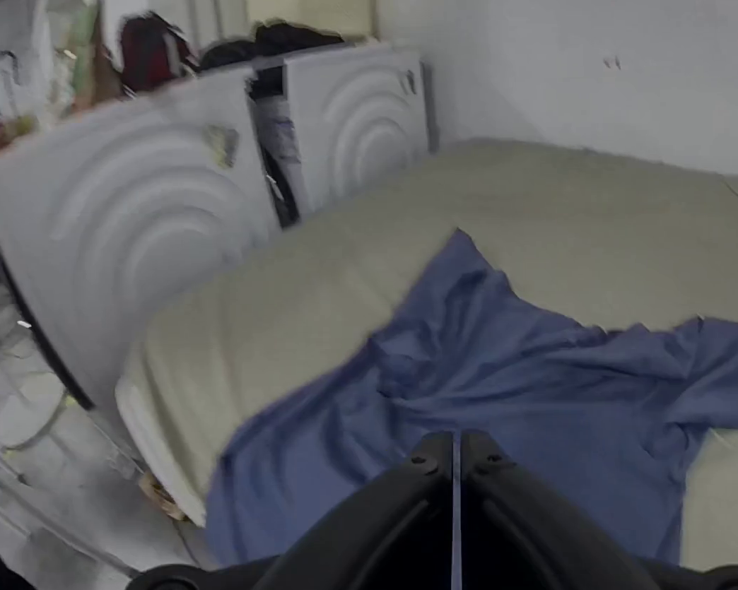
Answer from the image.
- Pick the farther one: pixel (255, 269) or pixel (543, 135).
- Pixel (543, 135)
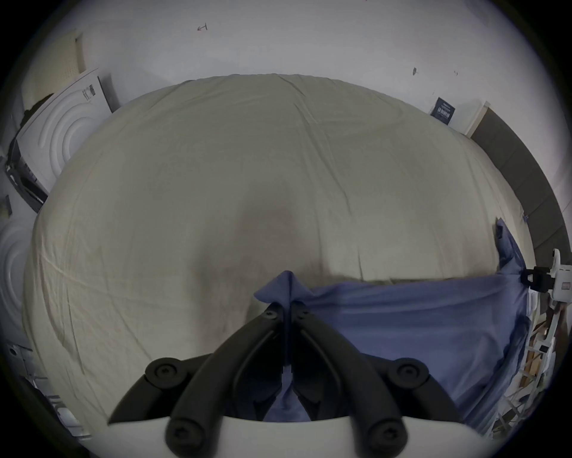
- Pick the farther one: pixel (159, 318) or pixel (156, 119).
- Pixel (156, 119)
